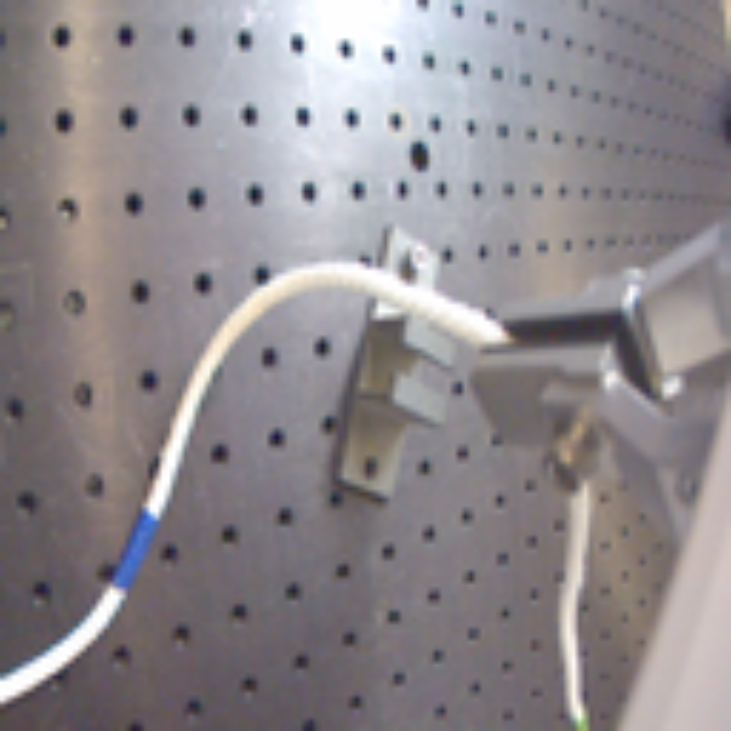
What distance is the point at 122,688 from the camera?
202 mm

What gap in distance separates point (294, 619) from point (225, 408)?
7.4cm

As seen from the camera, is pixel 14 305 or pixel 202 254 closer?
pixel 14 305

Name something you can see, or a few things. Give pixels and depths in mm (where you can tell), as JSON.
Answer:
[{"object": "small silver-grey bent-metal fixture", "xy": [396, 385], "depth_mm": 237}, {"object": "long thin white cable", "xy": [185, 414]}]

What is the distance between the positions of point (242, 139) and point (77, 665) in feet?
0.54

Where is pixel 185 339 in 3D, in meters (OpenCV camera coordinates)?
(-0.069, -0.009, 0.218)

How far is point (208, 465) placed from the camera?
0.730 ft

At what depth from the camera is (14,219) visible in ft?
0.59

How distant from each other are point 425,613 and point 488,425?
0.260 feet

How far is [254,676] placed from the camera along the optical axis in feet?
0.77

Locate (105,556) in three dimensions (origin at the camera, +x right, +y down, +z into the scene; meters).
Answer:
(-0.096, 0.051, 0.200)

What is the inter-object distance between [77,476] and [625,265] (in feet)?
1.13

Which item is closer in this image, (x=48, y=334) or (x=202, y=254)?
(x=48, y=334)

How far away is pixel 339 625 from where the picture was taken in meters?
0.26

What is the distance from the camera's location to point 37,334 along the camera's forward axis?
18.6 centimetres

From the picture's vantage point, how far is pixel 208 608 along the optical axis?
0.22 meters

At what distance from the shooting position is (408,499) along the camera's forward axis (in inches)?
10.91

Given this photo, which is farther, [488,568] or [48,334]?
[488,568]
